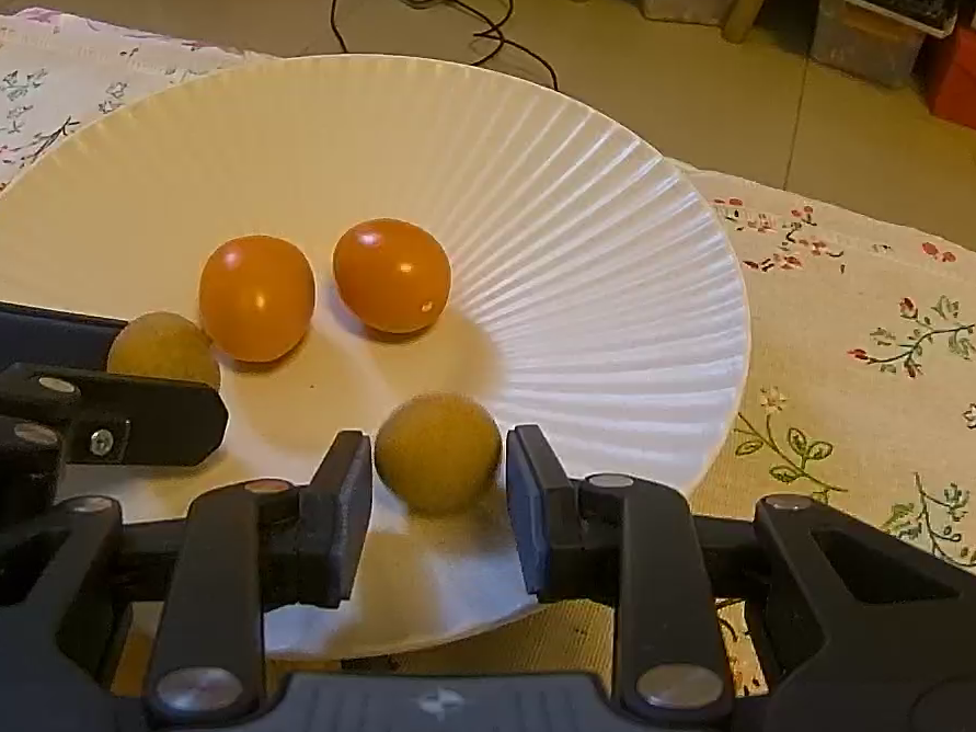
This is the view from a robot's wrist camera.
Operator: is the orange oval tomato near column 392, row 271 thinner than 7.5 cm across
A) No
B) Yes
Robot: B
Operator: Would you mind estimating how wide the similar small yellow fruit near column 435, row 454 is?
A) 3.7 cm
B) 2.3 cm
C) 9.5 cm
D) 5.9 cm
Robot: B
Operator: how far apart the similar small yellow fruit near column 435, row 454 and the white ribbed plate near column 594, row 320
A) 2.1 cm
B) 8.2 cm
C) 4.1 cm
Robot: B
